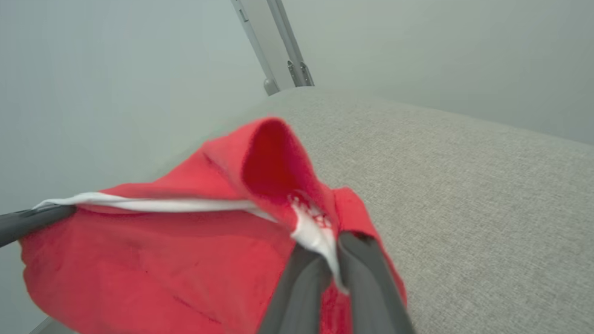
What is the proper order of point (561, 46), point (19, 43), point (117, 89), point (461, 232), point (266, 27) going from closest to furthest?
point (461, 232), point (561, 46), point (19, 43), point (117, 89), point (266, 27)

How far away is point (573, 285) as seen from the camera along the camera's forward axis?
0.161 metres

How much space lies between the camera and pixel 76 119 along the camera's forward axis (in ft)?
2.349

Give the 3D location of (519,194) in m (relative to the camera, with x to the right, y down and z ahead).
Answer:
(0.181, 0.023, 0.226)

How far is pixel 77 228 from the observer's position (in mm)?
245

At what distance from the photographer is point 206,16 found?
32.75 inches

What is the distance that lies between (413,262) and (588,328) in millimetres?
104

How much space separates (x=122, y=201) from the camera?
0.699 feet

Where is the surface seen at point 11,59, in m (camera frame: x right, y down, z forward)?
(-0.548, -0.207, 0.614)

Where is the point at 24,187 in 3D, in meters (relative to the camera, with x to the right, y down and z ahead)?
(-0.587, 0.045, 0.685)

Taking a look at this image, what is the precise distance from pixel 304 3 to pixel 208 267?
0.825m

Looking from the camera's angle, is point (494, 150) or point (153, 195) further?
point (494, 150)

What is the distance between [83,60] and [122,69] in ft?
0.252

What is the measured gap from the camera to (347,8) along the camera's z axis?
2.405ft

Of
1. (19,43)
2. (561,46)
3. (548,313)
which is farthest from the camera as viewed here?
(19,43)

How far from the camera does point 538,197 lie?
0.218 metres

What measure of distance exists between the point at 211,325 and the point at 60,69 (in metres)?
0.717

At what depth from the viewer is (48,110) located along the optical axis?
67.7 cm

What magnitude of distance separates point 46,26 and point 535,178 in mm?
855

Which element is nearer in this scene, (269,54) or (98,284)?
(98,284)

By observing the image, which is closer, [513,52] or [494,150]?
[494,150]

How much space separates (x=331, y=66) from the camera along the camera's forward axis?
3.028ft

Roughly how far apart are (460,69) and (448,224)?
48.8 cm
